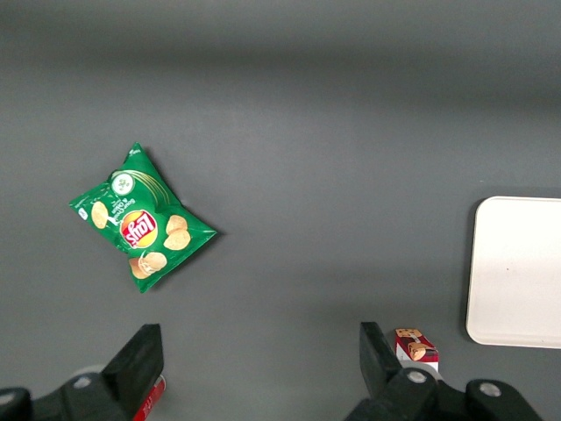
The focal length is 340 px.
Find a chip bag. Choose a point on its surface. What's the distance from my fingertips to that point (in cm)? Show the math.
Where the fingertips would meet: at (257, 324), depth ~ 16.3 cm
Chip bag: at (133, 210), depth ~ 52.7 cm
Forward = object depth - fingertip depth = 52.7 - 16.3 = 36.4 cm
Right of the fingertips ~ -22.0 cm
Down from the fingertips ~ -6.0 cm
Total distance = sqrt(forward**2 + right**2 + down**2) = sqrt(36.4**2 + (-22.0)**2 + (-6.0)**2) = 43.0 cm
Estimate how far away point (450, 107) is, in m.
0.583
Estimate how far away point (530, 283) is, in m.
0.607
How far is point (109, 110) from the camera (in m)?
0.593
